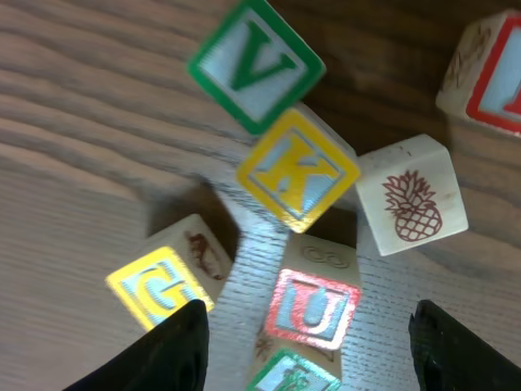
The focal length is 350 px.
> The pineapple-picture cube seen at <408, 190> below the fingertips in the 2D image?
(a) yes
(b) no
b
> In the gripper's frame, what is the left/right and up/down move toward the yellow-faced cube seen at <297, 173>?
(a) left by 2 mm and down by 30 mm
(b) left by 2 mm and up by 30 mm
b
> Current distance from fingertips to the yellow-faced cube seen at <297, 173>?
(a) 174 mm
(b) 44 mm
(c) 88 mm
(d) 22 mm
b
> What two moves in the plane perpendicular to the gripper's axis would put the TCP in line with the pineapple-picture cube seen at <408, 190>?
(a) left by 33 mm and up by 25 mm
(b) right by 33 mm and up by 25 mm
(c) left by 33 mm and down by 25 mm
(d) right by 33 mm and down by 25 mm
b
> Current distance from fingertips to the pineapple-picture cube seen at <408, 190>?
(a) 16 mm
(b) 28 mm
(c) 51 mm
c
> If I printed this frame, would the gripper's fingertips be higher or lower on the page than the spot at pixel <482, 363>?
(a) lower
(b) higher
b
